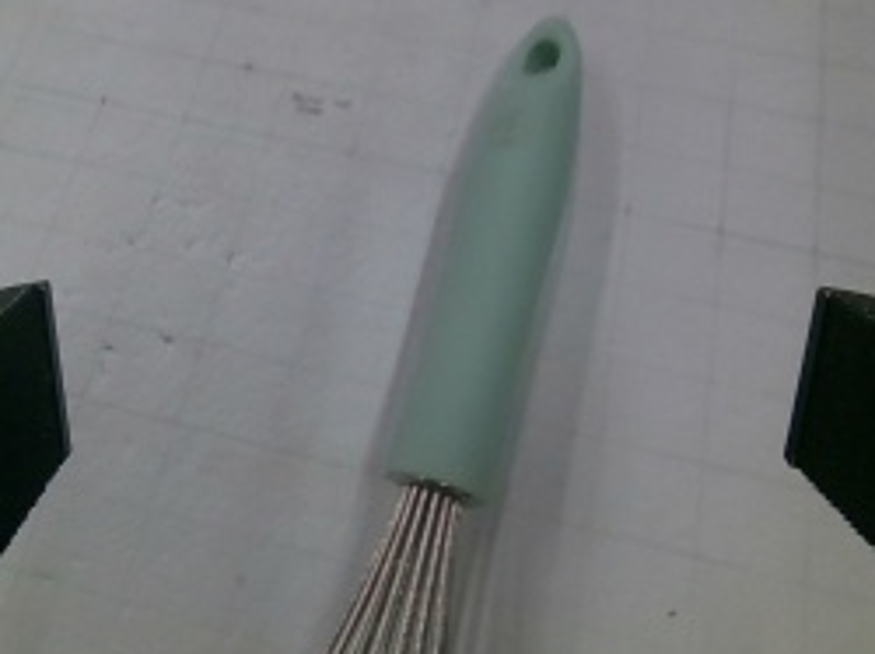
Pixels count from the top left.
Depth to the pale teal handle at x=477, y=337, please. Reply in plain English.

The z-distance from the camera to the pale teal handle at x=477, y=337 is 16.0 centimetres.

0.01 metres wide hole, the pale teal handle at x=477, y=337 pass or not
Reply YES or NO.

NO.

